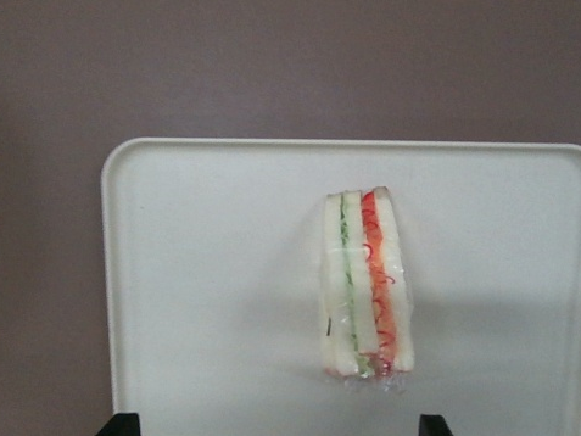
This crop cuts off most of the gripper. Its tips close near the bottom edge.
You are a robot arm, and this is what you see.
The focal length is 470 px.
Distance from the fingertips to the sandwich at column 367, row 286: 0.171m.
